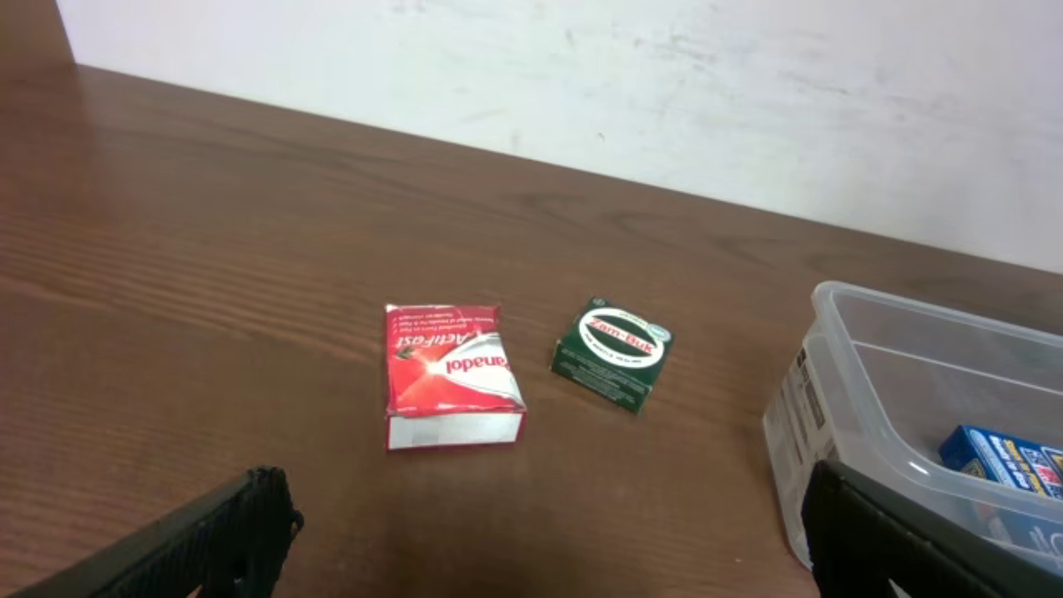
If the camera panned right, would the blue box near <984, 454>'s distance from the centre of the view grow? No
To turn away from the blue box near <984, 454>, should the wrist camera pan left or right? Left
